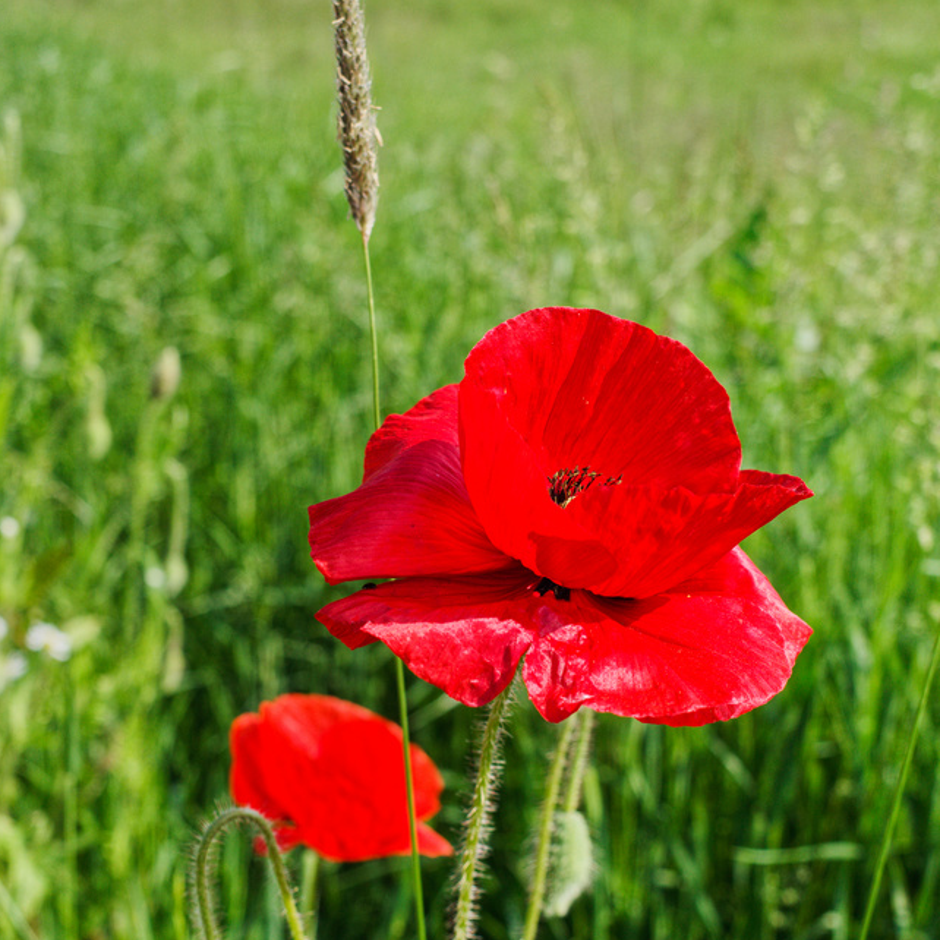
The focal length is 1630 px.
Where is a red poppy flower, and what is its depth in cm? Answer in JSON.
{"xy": [567, 532], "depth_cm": 25.5}
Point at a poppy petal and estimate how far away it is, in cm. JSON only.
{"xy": [664, 533], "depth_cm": 25.7}
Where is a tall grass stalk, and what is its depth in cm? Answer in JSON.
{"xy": [365, 220], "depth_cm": 26.8}
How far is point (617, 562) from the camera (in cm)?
25.8
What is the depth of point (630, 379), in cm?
28.6
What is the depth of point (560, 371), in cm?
28.8
